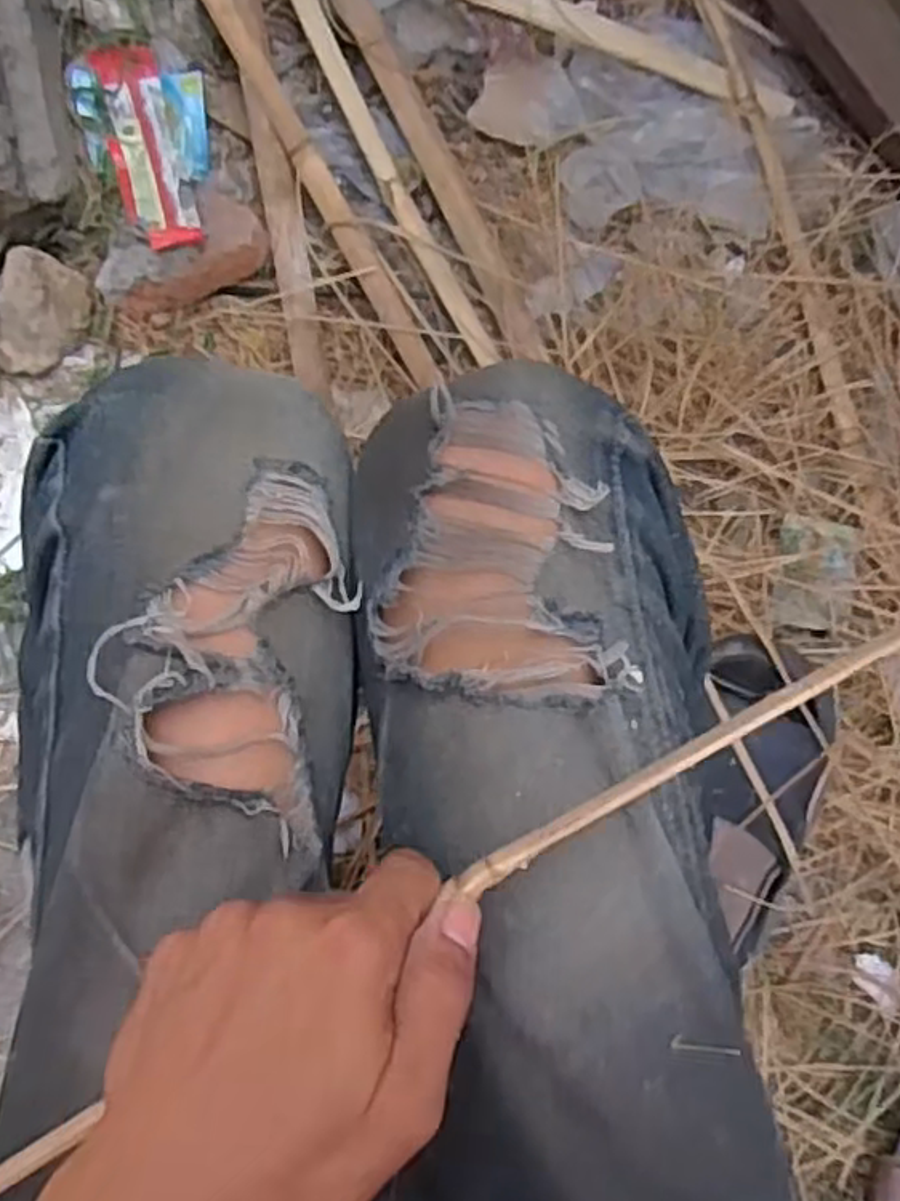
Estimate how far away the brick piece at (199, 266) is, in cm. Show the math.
Endpoints: (108, 303), (257, 215)
True size ≈ 14.5 cm
Size in the image = √((257 - 108)² + (303 - 215)²) = 173 px
Focal length ≈ 980 px
Depth = focal length · true size / size in the image = 980 · 14.5 / 173 = 82.1 cm
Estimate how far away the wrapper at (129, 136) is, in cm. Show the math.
Endpoints: (127, 43), (160, 252)
True size ≈ 17.8 cm
Size in the image = √((160 - 127)² + (252 - 43)²) = 212 px
Depth = focal length · true size / size in the image = 980 · 17.8 / 212 = 82.3 cm
